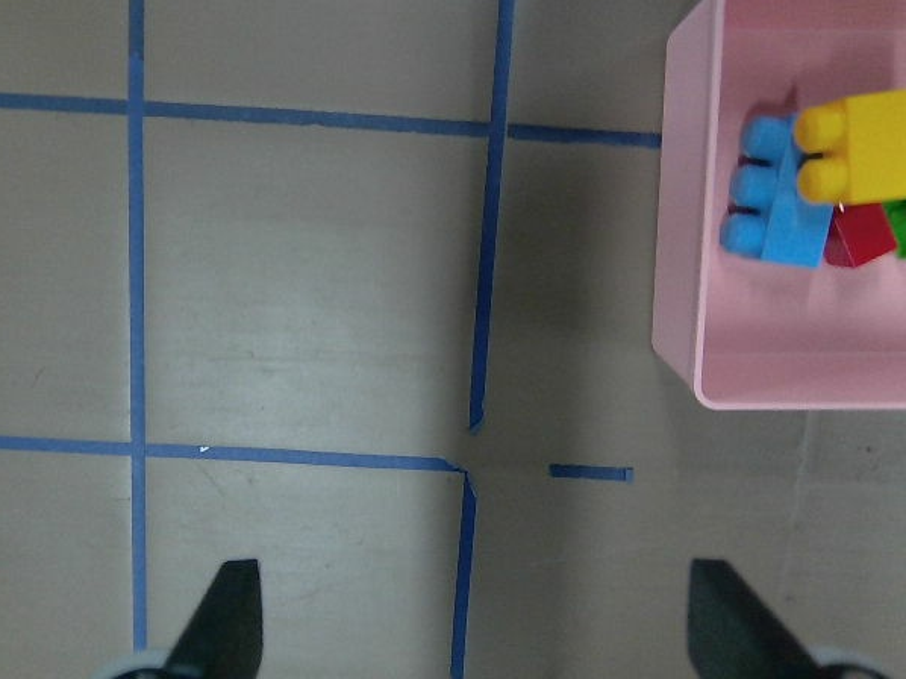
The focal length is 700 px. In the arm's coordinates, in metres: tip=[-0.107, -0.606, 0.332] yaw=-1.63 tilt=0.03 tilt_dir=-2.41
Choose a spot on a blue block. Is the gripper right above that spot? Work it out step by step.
Blue block: at (782, 231)
Spot straight below the gripper: (436, 335)
Offset right in the picture ≈ 0.219 m
Offset up in the picture ≈ 0.069 m
Picture right, in the arm's axes = (cos(yaw), sin(yaw)) = (cos(-1.63), sin(-1.63)) = (-0.059, -0.998)
Picture up, in the arm's axes = (-sin(yaw), cos(yaw)) = (0.998, -0.059)
Move = offset right × picture right + offset up × picture up = 0.219 × (-0.059, -0.998) + 0.069 × (0.998, -0.059) = (0.056, -0.223) m
Goal = tip + move = (-0.107, -0.606) + (0.056, -0.223) = (-0.051, -0.829) m
Length of the move = √(0.056² + (-0.223)²) = 0.230 m
Lined up (within 0.02 m)? 0.230 ≥ 0.02, so no
